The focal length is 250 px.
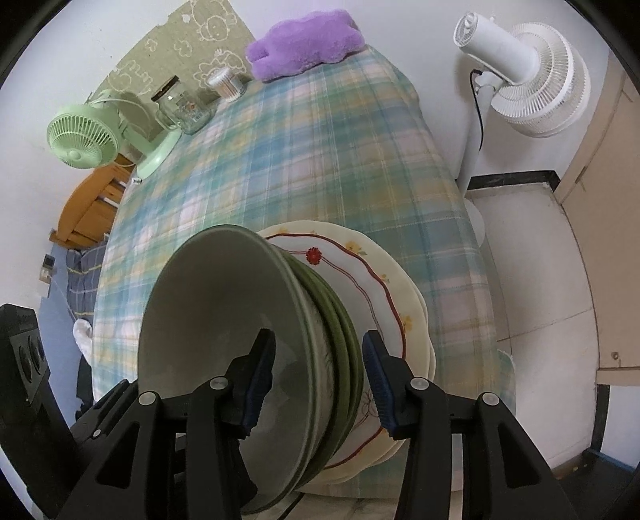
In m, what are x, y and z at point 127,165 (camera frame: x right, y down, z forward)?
(-0.621, -0.353, 0.564)

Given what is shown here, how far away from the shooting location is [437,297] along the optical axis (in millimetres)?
177

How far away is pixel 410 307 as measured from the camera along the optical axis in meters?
0.142

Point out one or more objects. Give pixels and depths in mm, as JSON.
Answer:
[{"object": "cream floral-edged plates", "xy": [384, 287], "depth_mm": 147}]

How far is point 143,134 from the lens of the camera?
425 millimetres

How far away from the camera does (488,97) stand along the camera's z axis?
311 mm

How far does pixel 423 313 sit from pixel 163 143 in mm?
631

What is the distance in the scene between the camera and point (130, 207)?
1.470ft

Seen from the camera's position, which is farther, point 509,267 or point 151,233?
point 509,267

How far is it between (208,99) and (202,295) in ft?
1.959

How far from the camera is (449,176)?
0.206 meters

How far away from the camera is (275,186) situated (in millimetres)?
273

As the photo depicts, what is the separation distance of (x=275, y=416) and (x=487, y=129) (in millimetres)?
884

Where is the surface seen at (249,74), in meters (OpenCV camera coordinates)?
(-0.159, -0.462, 0.415)

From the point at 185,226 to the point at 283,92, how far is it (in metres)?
0.288

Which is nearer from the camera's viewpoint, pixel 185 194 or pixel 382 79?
pixel 382 79

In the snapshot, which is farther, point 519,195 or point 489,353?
point 519,195

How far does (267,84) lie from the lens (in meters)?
0.385
